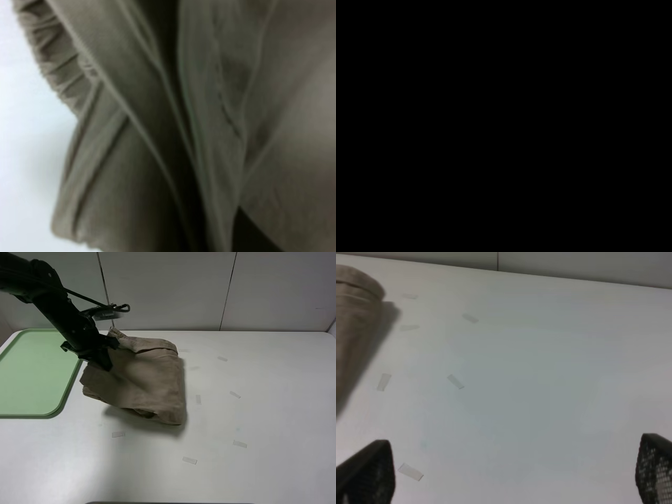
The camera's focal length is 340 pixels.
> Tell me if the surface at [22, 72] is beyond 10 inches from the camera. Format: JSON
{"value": false}
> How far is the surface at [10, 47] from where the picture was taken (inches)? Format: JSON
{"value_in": 6.1}
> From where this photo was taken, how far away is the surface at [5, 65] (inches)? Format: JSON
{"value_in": 6.2}
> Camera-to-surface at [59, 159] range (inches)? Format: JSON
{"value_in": 6.8}
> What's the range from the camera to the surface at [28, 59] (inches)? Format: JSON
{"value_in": 6.3}
